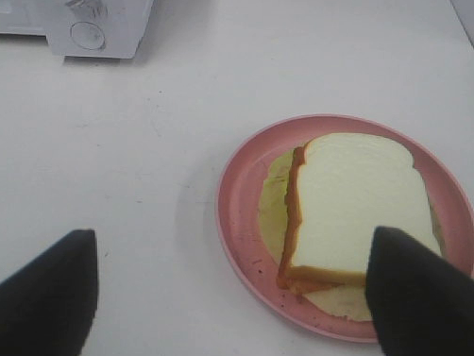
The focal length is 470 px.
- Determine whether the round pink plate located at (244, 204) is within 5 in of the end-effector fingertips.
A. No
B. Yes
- A
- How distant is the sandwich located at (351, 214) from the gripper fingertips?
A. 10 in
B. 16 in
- A
